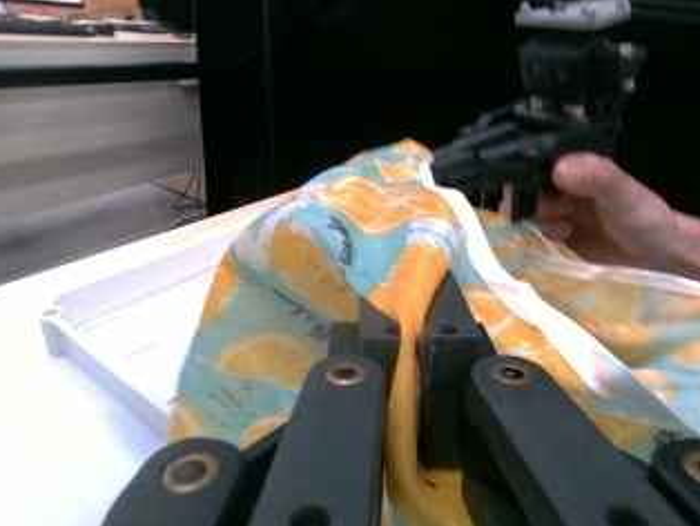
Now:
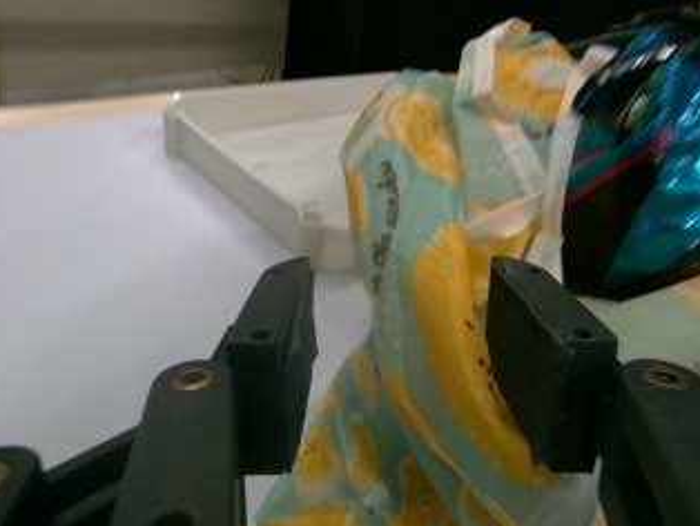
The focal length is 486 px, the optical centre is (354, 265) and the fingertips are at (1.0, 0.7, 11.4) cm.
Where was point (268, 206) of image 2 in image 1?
[143, 406]
